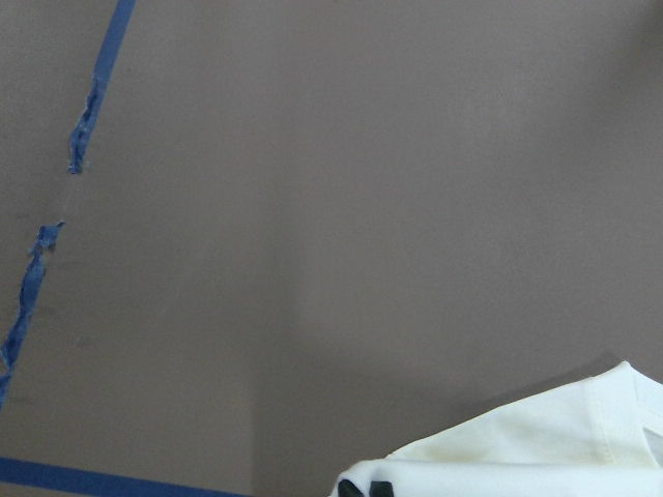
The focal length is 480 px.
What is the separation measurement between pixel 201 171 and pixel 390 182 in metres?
0.104

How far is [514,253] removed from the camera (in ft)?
0.873

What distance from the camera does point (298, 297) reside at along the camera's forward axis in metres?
0.248

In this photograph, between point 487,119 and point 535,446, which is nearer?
point 535,446

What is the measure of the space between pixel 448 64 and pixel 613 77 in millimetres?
109

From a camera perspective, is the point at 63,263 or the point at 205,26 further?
the point at 205,26

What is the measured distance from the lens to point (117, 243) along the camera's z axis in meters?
0.246

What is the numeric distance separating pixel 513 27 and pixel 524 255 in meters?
0.151

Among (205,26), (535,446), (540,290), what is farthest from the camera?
(205,26)

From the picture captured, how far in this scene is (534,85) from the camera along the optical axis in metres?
0.297

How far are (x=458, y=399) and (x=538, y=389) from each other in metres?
0.043

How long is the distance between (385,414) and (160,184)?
16.6cm

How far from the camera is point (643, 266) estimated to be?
27.2 cm

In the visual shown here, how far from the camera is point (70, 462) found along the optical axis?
0.217 metres

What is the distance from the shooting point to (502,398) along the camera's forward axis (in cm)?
24.4

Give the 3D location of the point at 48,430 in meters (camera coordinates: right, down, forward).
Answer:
(-0.130, 0.082, 0.220)

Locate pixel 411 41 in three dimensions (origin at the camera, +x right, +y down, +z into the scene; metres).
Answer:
(0.049, -0.129, 0.296)

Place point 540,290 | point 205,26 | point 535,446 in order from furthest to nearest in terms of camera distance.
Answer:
point 205,26 > point 540,290 > point 535,446

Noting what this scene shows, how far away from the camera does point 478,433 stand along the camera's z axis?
235 mm

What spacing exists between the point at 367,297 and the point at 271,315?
5.0 centimetres

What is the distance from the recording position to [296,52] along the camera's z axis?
0.938 ft

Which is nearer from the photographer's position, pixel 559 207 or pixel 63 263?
pixel 63 263

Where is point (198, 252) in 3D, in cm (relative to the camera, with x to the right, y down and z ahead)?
(-6.9, 0.0, 24.9)
